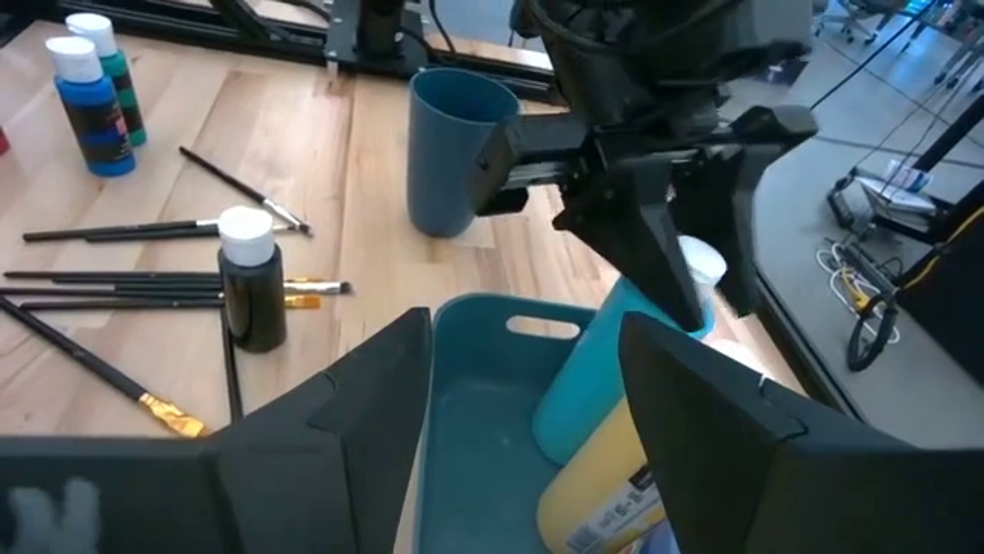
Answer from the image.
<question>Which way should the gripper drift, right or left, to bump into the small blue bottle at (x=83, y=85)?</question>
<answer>Left.</answer>
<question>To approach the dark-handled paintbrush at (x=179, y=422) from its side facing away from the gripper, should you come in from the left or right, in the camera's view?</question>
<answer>Left.</answer>
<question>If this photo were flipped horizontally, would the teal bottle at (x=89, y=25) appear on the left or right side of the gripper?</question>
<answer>Right.</answer>
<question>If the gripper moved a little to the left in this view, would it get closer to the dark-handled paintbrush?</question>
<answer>Yes.</answer>
